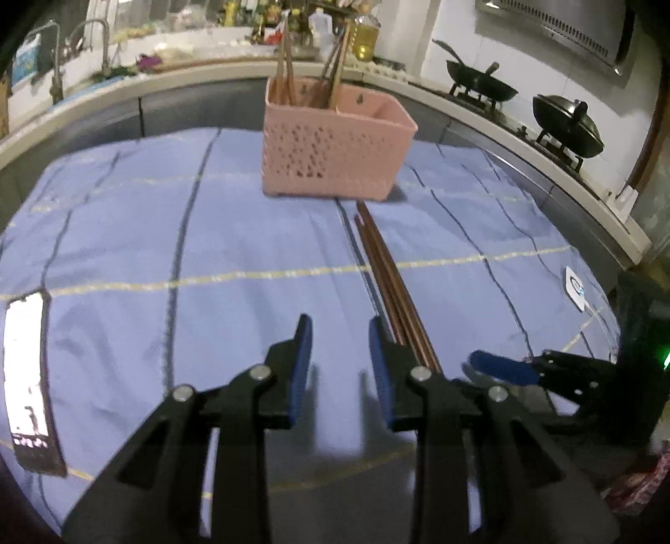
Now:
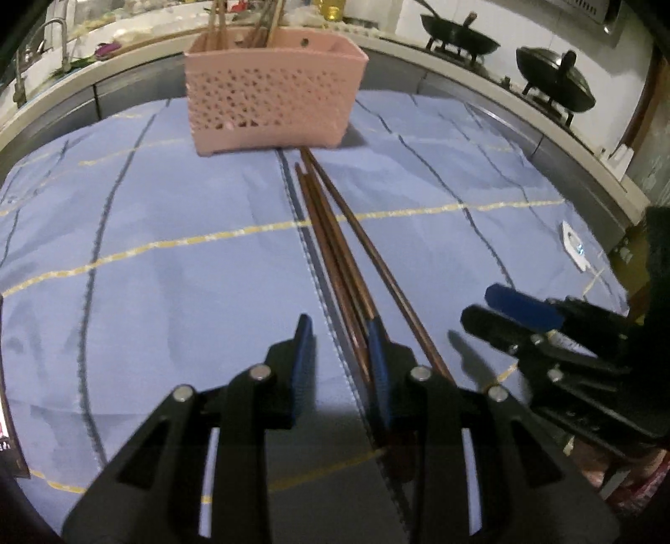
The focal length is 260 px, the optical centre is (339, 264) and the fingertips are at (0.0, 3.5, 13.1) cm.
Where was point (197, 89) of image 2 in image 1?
[275, 138]
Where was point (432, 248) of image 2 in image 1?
[458, 294]
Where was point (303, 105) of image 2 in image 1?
[362, 165]
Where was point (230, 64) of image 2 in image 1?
[305, 120]
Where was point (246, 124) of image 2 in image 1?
[312, 175]
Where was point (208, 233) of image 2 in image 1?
[289, 269]
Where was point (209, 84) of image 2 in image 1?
[286, 135]
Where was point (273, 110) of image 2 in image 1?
[337, 166]
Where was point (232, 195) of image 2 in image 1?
[304, 238]
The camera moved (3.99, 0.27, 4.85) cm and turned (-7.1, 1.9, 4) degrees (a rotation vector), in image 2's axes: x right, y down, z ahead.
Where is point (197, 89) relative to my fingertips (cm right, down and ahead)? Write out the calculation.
Same point in image 1: (275, 138)
Lens distortion: too large to triangulate
Estimated depth ≈ 15.2 cm
Right of the camera ≈ -11.6 cm
Down from the camera ≈ -14.4 cm
Offset = (right, down, depth) - fingertips = (-11.6, -14.4, 15.2) - (0.0, 3.5, 13.1) = (-11.6, -17.9, 2.1) cm
If I closed now, would that point be between the fingertips? no
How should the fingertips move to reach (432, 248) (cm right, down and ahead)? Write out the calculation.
Same point in image 1: (458, 294)
Lens distortion: too large to triangulate
Estimated depth ≈ 19.8 cm
Right of the camera ≈ 7.4 cm
Down from the camera ≈ -1.3 cm
Offset = (right, down, depth) - fingertips = (7.4, -1.3, 19.8) - (0.0, 3.5, 13.1) = (7.4, -4.8, 6.7) cm
If I closed now, would that point be between the fingertips? no
